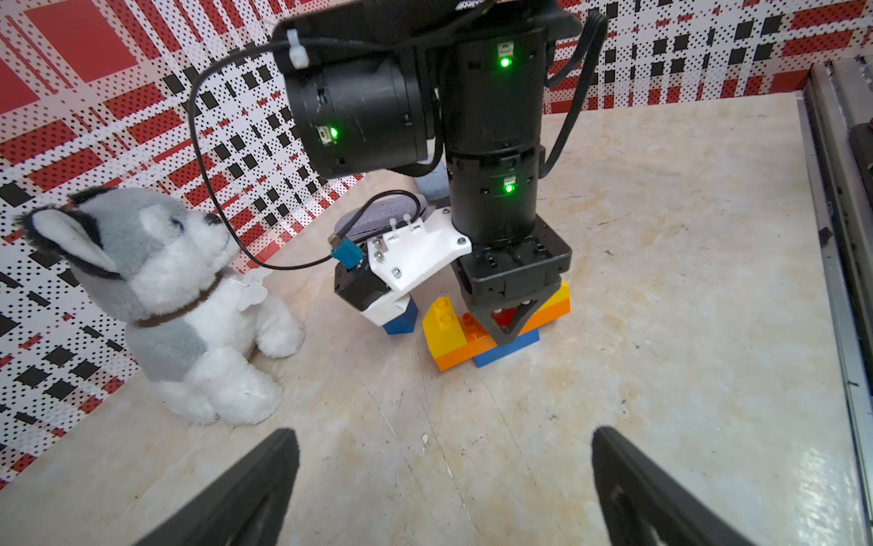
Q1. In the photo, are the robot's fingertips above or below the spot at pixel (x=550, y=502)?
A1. above

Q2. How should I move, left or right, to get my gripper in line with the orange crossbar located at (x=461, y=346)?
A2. right

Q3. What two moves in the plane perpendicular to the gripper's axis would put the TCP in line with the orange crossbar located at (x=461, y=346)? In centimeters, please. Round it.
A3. 2 cm to the right; 8 cm down

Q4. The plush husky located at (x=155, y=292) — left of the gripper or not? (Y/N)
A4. Y

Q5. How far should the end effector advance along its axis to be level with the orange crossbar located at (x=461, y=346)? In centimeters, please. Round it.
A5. about 14 cm

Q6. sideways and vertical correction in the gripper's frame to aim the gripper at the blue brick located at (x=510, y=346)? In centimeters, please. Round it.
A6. 6 cm to the right; 10 cm down

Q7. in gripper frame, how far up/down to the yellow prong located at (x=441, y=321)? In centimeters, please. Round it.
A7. 6 cm down

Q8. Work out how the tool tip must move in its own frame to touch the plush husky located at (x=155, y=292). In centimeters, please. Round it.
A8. 24 cm to the left; 4 cm down; 16 cm forward

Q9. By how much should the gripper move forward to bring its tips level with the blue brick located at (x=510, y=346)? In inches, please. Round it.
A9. about 6 in

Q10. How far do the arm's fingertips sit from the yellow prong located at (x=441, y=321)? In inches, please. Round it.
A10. about 6 in

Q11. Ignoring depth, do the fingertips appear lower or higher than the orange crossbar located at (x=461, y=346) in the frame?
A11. lower

